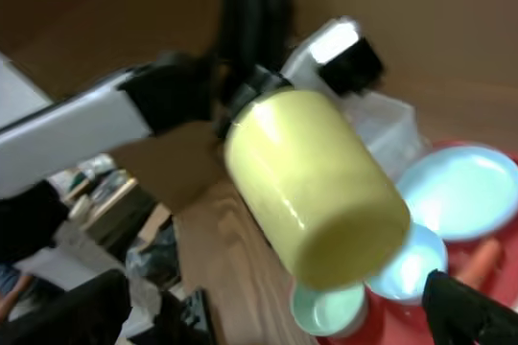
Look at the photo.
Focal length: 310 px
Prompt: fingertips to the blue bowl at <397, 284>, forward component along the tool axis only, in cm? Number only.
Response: 27

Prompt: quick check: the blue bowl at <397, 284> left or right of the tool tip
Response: right

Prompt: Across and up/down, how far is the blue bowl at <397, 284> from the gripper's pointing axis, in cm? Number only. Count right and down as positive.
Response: (17, 26)

